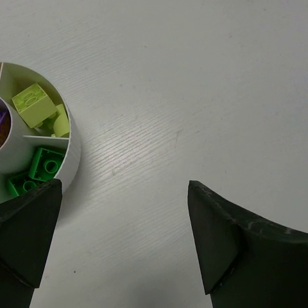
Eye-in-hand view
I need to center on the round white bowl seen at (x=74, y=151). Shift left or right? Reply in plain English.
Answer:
Easy: left.
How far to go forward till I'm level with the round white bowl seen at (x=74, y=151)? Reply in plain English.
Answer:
Close to 8.5cm.
